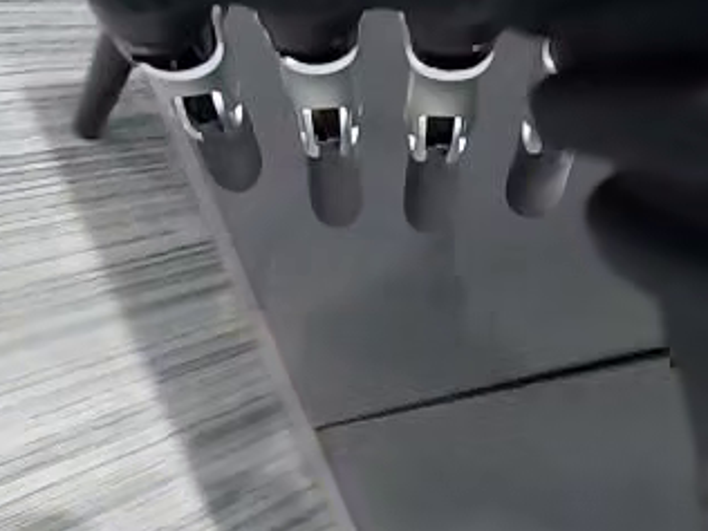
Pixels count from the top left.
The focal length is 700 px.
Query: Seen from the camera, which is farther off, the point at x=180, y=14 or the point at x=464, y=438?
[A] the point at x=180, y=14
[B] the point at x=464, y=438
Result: B
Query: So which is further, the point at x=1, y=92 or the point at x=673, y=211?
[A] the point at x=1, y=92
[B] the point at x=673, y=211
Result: A
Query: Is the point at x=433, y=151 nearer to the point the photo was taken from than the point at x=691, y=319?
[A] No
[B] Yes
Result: A
